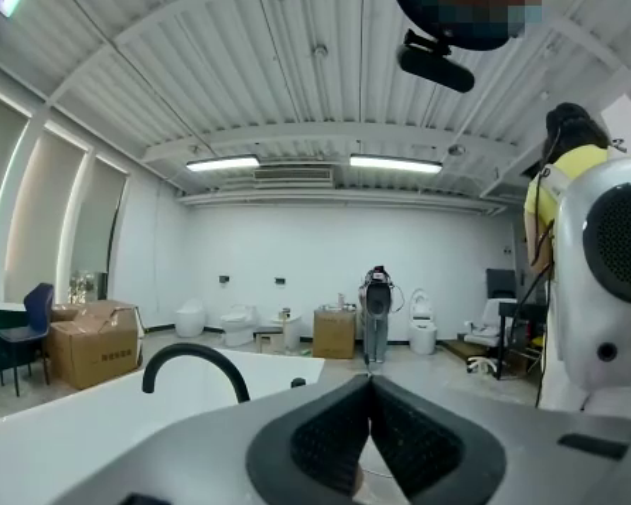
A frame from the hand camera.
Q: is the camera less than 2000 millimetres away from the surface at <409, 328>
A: no
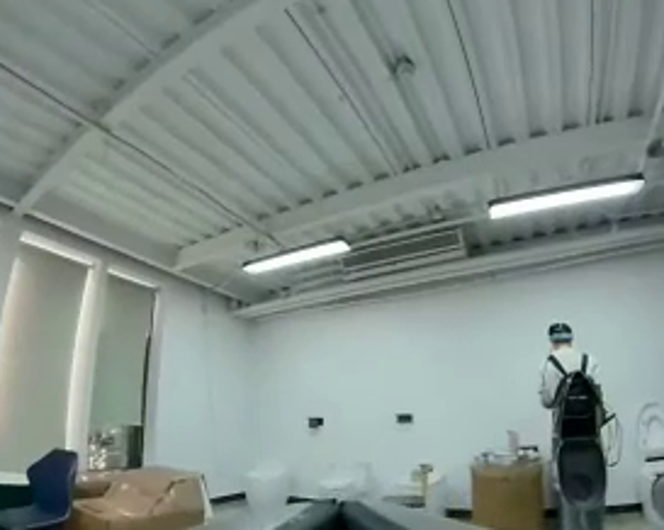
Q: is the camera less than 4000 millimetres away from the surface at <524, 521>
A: yes
